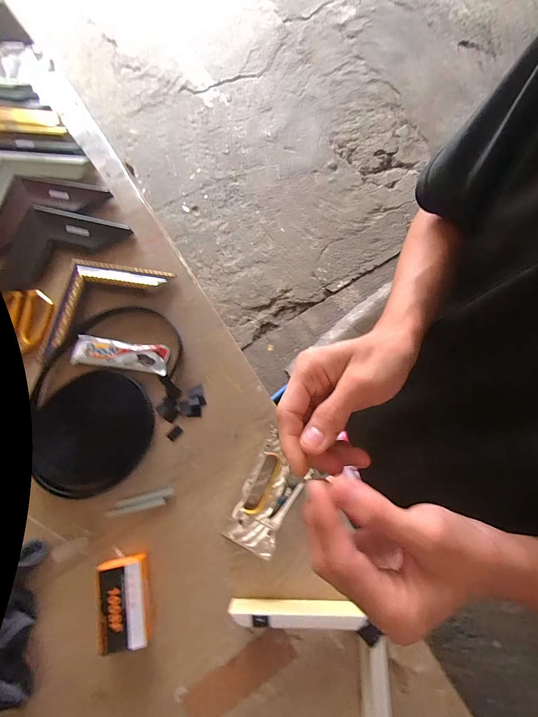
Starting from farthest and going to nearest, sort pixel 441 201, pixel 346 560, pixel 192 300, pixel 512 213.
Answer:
1. pixel 192 300
2. pixel 441 201
3. pixel 512 213
4. pixel 346 560

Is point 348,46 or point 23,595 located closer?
point 23,595

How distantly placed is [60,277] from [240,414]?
43.1 cm

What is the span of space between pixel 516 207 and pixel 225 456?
46.4 centimetres

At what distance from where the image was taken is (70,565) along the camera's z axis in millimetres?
467

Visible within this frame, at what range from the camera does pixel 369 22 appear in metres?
1.965

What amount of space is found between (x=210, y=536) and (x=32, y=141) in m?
0.861

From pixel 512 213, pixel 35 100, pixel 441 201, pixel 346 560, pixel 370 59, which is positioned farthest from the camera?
pixel 370 59

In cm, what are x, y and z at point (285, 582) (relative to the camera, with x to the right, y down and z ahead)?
(2.4, 33.4, 46.1)

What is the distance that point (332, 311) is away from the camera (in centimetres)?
143.7

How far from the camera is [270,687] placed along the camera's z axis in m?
0.428

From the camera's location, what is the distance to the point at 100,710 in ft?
1.379

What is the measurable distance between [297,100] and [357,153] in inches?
20.34

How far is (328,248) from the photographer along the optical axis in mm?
1534

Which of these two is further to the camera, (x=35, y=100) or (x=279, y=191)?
(x=279, y=191)

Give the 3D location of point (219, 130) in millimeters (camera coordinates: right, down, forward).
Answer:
(-282, -1296, 1756)

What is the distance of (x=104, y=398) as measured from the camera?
511 mm

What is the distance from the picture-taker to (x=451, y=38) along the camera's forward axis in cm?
189.1

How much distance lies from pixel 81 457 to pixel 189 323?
0.911 feet

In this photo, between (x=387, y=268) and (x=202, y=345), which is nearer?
(x=202, y=345)

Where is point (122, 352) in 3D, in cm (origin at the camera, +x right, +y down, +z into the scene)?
(-25.3, -1.0, 53.4)

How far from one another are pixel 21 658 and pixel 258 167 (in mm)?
1929

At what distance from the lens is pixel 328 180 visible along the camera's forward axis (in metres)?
1.650
